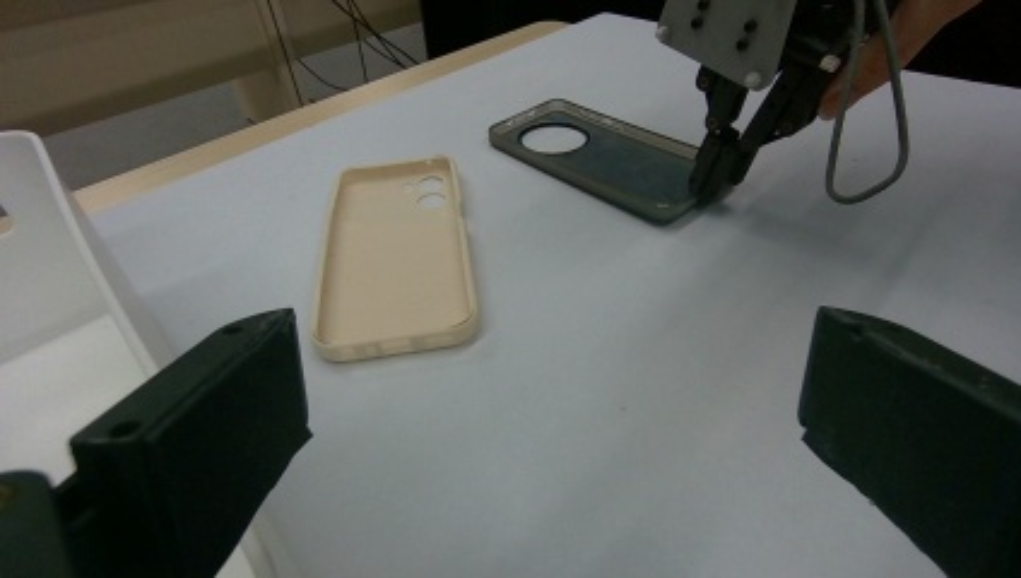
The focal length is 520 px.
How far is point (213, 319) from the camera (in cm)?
27.2
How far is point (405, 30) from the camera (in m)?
1.84
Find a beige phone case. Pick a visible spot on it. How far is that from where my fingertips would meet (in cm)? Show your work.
Where the fingertips would meet: pixel (554, 324), depth ≈ 11.4 cm
Beige phone case: pixel (396, 307), depth ≈ 27.2 cm
Forward = object depth - fingertip depth = 27.2 - 11.4 = 15.8 cm
Right of the fingertips ≈ -6.9 cm
Down from the fingertips ≈ 0.2 cm
Distance = √(forward² + right² + down²) = √(15.8² + (-6.9)² + 0.2²) = 17.2 cm
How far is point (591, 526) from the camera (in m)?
0.18
